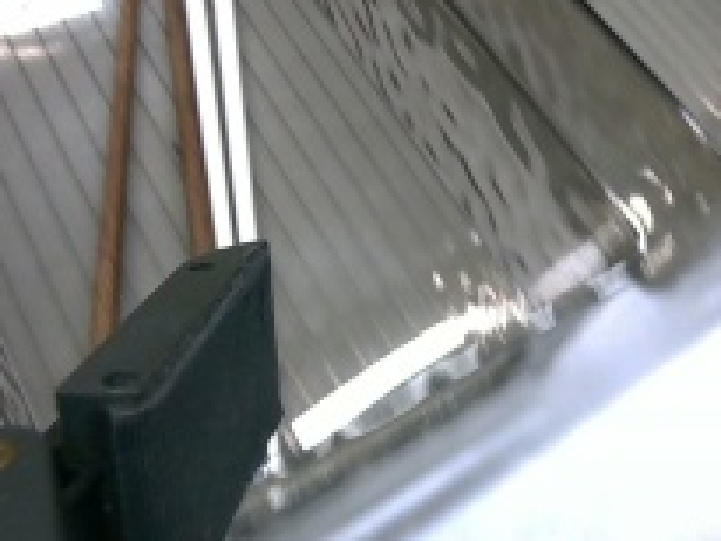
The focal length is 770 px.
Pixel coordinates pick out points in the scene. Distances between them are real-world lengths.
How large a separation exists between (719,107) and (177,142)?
214 millimetres

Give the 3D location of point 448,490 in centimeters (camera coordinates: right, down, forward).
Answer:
(2.7, 6.6, 23.2)

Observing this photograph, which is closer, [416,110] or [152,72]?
[416,110]

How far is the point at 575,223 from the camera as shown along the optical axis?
20.6 cm

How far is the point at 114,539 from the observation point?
2.85 inches

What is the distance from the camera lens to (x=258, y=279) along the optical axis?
97 millimetres

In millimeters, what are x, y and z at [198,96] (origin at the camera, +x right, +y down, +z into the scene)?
(-57, -63, 281)

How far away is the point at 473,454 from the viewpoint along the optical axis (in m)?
0.236

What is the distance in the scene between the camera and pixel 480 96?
0.729ft

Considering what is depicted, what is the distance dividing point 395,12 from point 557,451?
0.496 feet

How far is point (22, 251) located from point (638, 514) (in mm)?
209

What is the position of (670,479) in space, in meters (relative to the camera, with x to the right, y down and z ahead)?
(0.099, 0.067, 0.234)

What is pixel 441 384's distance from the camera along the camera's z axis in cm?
24.4

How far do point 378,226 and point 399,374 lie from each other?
2.09 inches

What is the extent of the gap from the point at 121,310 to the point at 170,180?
4.9 centimetres

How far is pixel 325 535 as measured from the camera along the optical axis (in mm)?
225

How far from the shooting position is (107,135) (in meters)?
0.277

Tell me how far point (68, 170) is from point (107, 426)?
219mm

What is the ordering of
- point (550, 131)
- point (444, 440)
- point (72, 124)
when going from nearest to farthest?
point (550, 131), point (444, 440), point (72, 124)

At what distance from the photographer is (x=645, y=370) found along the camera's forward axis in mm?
249

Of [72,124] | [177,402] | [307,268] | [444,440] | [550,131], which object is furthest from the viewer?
[72,124]

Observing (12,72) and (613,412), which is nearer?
(613,412)

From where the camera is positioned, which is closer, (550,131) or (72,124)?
(550,131)
